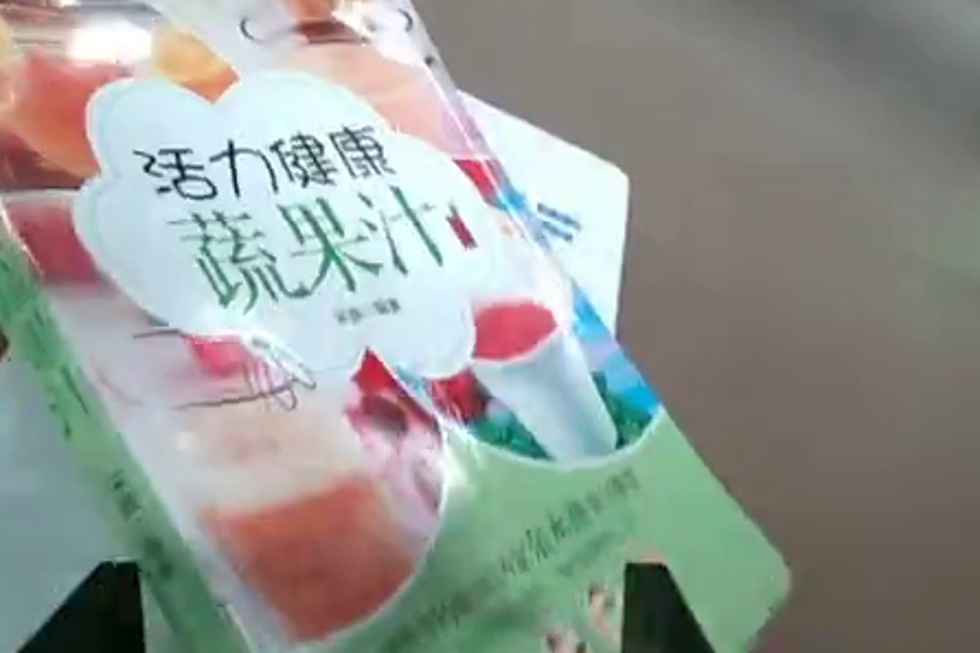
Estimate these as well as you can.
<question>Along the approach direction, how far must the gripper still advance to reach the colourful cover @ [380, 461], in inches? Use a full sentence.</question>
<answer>The fingertips would draw level with the colourful cover @ [380, 461] after a forward move of 2.0 inches.</answer>
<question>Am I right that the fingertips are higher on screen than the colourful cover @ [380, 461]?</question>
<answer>No.</answer>
